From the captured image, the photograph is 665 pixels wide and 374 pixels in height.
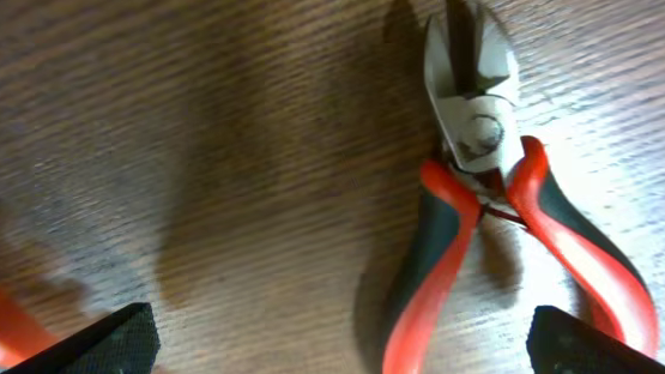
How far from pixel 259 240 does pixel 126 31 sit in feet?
0.168

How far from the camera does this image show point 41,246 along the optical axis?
9.4cm

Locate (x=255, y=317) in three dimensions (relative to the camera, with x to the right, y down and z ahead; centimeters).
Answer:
(-2.0, 3.5, 10.4)

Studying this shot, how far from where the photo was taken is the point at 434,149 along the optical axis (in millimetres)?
83

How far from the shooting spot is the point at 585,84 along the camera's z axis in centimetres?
7.7

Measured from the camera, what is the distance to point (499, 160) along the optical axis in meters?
0.073

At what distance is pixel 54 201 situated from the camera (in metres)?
0.088

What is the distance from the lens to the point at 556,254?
0.082 m

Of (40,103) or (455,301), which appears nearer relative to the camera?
(40,103)

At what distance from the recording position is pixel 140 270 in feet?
0.318

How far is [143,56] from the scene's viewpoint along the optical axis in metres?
0.074

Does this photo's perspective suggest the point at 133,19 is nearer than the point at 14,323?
Yes

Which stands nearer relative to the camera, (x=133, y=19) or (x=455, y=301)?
(x=133, y=19)

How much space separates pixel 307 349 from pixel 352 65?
0.257 ft

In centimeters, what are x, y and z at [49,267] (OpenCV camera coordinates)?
(-7.0, 2.0, 9.7)

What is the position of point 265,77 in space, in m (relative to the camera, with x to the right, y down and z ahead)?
(-0.013, -0.022, 0.076)

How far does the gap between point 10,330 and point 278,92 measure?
9.1 centimetres

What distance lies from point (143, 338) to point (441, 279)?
70 mm

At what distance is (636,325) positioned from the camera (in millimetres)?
91

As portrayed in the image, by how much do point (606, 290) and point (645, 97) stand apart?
43mm
